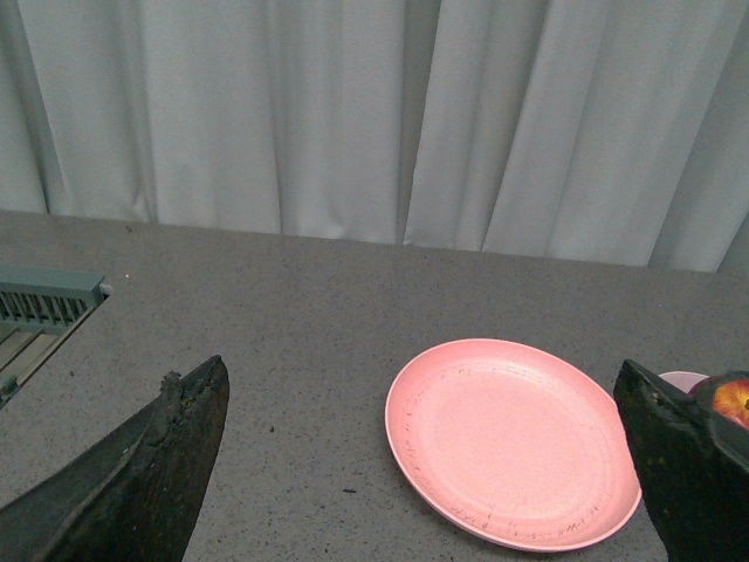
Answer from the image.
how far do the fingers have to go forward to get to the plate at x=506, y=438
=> About 8.9 inches.
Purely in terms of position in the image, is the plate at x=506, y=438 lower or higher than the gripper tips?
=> Lower.
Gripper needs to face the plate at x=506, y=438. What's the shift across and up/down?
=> Right by 4.4 inches; down by 10.6 inches.
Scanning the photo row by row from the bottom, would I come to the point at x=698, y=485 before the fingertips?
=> Yes.
